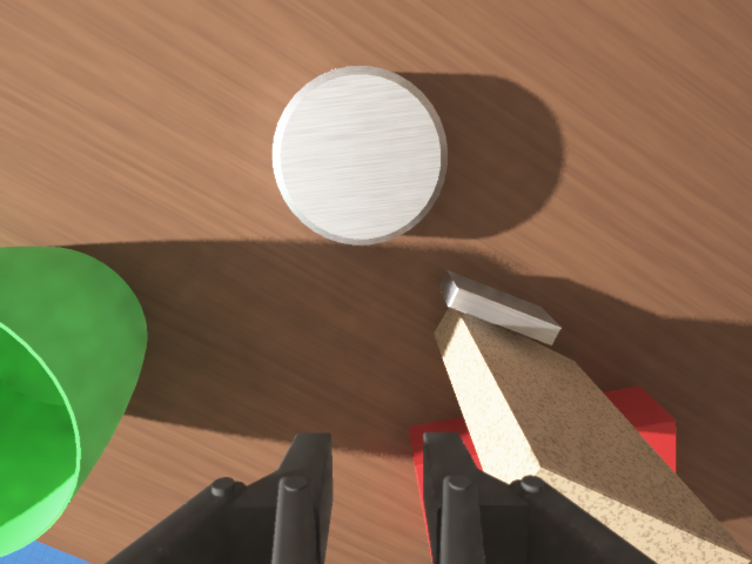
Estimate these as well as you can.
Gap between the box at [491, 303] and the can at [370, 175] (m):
0.039
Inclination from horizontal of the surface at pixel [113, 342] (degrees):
84
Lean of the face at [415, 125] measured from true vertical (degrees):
90
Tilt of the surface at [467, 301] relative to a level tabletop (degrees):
0
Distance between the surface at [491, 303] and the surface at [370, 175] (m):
0.092
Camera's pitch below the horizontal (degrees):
73
